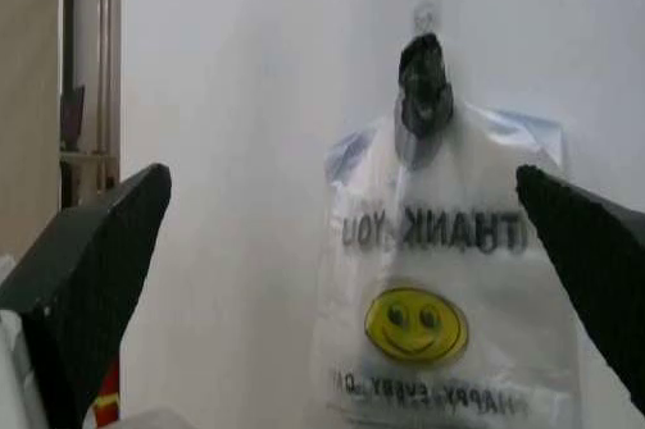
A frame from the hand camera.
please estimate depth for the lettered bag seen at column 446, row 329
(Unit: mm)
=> Its depth is about 461 mm.
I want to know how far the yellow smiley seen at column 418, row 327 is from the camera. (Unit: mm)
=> It's 462 mm away.
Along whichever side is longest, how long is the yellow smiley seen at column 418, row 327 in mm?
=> Somewhere around 111 mm.
